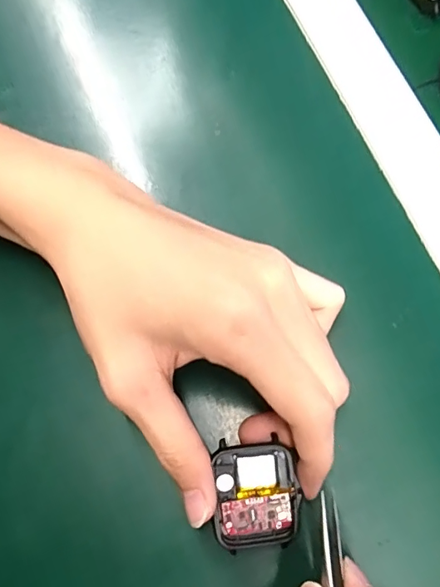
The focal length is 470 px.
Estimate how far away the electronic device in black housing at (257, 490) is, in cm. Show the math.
Edges: (257, 443), (257, 547)
Actual span ≈ 4.6 cm
Apparent span = 547 − 443 = 104 px
Distance = focal length × actual span ÷ apparent span = 470 × 4.6 ÷ 104 = 20.8 cm
